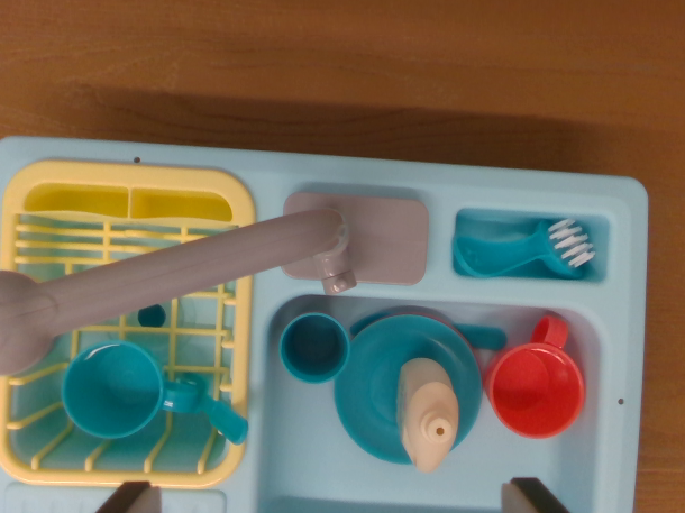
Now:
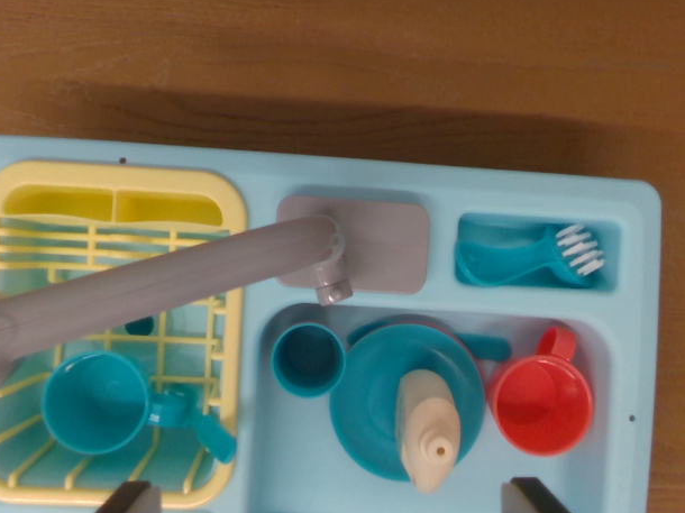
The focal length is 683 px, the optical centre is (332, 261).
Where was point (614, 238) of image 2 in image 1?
[604, 232]
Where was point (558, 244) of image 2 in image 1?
[550, 237]
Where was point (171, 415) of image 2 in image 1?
[183, 402]
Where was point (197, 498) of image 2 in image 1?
[210, 478]
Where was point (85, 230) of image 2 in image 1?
[101, 227]
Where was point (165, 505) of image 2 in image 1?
[180, 487]
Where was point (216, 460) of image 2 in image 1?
[228, 442]
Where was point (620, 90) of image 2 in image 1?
[609, 91]
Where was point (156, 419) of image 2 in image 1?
[170, 405]
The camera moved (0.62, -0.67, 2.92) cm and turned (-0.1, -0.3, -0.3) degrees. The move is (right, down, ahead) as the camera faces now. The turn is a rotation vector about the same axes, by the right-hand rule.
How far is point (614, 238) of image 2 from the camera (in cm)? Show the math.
Same point in image 1: (604, 232)
Lens distortion: small
Corrected for the turn = (604, 232) rotated by (0.1, 0.3, 0.3) degrees = (608, 232)
Disparity in x = 608 - 614 = -6 px, too small to triangulate
Depth ≈ 55.4 cm
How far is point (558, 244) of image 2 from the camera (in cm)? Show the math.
Same point in image 1: (550, 237)
Lens distortion: small
Corrected for the turn = (550, 237) rotated by (0.1, 0.3, 0.3) degrees = (554, 237)
Disparity in y = 237 - 244 = -7 px, too small to triangulate
Depth ≈ 55.8 cm
